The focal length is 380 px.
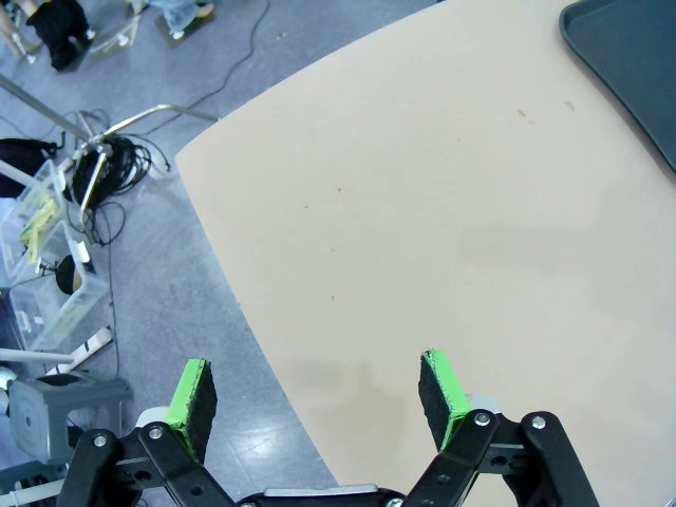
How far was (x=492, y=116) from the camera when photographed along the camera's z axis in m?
0.325

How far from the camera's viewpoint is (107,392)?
1276mm

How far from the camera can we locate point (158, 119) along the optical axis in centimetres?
159.1

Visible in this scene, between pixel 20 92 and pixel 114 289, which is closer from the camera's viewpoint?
pixel 20 92

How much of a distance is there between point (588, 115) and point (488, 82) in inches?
4.33

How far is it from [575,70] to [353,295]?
33.6 centimetres

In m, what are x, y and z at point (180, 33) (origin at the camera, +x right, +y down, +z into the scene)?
(-0.770, -1.176, 1.627)

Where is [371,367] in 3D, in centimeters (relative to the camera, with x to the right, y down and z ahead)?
(3.5, 8.8, 31.1)

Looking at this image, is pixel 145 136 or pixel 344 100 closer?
pixel 344 100

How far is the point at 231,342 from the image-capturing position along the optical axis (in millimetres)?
1314

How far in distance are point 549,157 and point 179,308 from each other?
4.457ft

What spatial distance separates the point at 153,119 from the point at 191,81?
0.835 feet

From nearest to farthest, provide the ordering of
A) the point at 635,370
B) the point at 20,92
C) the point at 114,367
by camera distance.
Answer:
1. the point at 635,370
2. the point at 20,92
3. the point at 114,367

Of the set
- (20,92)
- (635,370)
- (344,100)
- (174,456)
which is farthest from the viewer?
(20,92)

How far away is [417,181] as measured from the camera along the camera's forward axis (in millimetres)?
331

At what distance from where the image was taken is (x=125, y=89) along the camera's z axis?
5.517 feet

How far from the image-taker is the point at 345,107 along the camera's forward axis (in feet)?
1.179

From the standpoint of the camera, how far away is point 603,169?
0.292 meters

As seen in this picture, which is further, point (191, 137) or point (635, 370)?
point (191, 137)

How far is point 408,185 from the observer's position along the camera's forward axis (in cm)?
33.2

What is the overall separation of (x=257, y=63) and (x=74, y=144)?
112.8 cm

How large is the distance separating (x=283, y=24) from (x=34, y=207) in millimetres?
1545

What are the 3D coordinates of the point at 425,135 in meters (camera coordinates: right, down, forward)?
(0.089, -0.117, 0.336)
